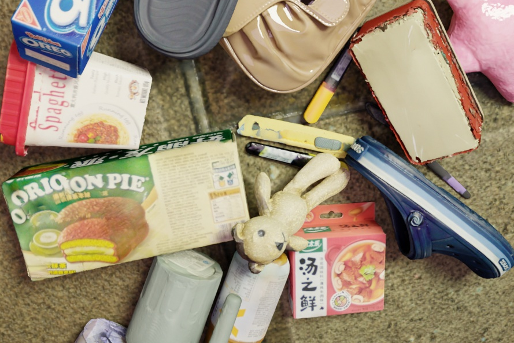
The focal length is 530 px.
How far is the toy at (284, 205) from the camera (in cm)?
57.7
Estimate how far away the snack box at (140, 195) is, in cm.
58.0
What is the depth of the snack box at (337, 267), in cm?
64.2
